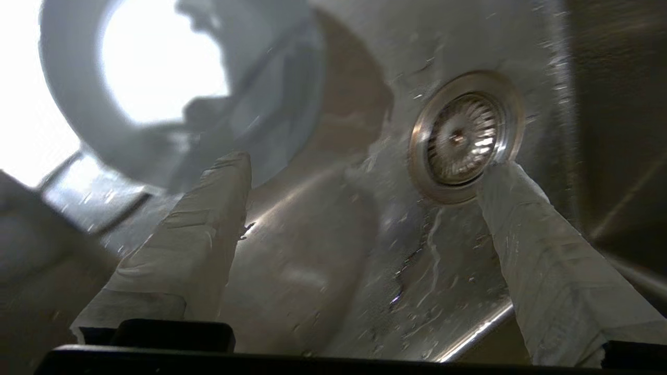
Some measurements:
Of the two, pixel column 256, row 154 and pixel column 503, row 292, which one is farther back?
pixel column 503, row 292
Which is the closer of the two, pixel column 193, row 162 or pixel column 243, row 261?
pixel column 193, row 162
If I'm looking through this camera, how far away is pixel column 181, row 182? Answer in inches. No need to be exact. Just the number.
8
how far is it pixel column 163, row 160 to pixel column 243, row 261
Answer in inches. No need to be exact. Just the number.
4
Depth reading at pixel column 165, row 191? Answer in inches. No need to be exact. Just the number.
8
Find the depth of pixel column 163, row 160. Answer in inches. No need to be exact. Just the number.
8
